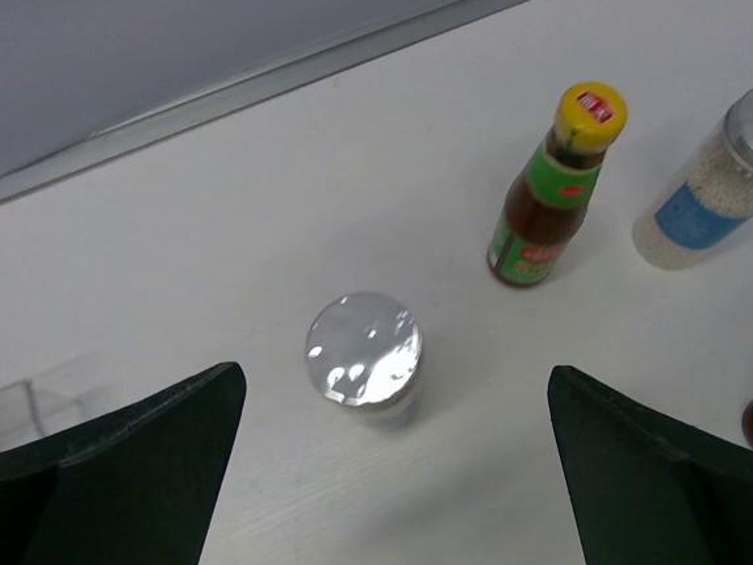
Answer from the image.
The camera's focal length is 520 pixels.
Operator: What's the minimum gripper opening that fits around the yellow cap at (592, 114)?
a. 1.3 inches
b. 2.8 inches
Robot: a
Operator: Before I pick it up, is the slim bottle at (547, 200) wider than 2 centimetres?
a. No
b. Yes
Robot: b
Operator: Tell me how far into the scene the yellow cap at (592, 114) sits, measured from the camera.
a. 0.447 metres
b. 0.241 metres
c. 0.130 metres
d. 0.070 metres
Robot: b
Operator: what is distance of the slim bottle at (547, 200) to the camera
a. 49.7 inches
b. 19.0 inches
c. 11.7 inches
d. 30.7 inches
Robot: c
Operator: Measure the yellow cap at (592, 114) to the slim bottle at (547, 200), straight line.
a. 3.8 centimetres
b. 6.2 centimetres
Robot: b
